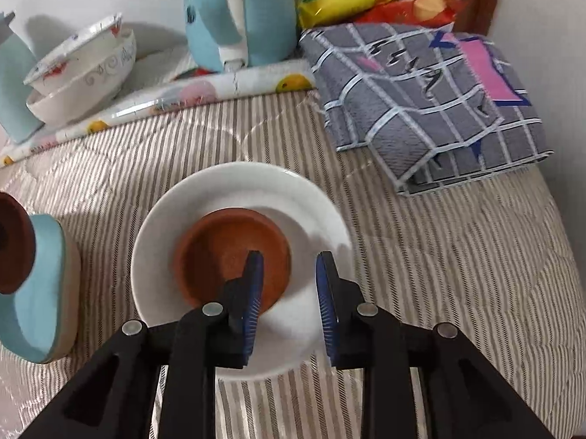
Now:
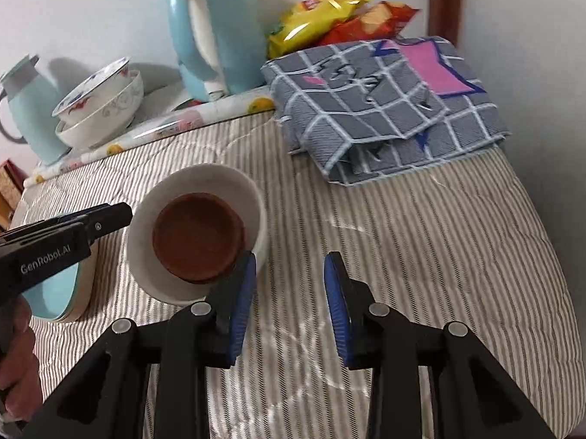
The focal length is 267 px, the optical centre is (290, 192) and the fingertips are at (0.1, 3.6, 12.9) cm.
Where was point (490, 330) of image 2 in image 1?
[532, 350]
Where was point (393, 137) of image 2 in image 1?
[460, 145]
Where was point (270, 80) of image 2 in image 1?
[314, 55]
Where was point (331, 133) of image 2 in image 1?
[410, 135]
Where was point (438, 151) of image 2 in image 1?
[490, 163]
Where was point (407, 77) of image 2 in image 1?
[464, 77]
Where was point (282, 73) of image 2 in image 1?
[334, 49]
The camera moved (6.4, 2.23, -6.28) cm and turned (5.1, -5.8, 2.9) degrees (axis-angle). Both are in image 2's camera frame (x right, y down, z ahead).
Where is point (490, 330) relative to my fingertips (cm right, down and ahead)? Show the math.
In image 1: (532, 350)
Lens distortion: too large to triangulate
Estimated depth: about 15.4 cm
Right of the camera: about 16.9 cm
Down from the camera: about 11.7 cm
Offset = (right, down, depth) - fingertips = (16.9, 11.7, 15.4) - (0.1, 3.6, 12.9) = (16.8, 8.1, 2.5) cm
If I closed now, would that point be between the fingertips? no
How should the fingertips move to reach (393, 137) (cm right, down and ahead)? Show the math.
In image 1: (460, 145)
Lens distortion: too large to triangulate
Estimated depth: about 24.5 cm
Right of the camera: about 10.2 cm
Down from the camera: about -5.4 cm
Offset = (right, down, depth) - fingertips = (10.2, -5.4, 24.5) - (0.1, 3.6, 12.9) = (10.1, -9.0, 11.6) cm
If I closed now, would that point be between the fingertips? no
